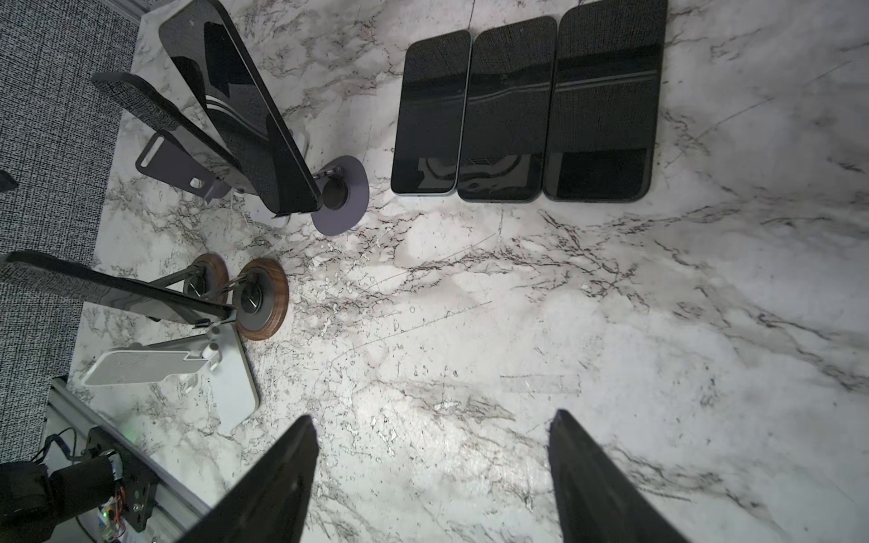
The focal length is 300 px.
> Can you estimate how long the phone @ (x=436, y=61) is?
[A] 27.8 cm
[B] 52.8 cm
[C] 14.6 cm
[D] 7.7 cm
C
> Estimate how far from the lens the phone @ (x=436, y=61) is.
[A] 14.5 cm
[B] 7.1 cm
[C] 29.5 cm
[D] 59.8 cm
C
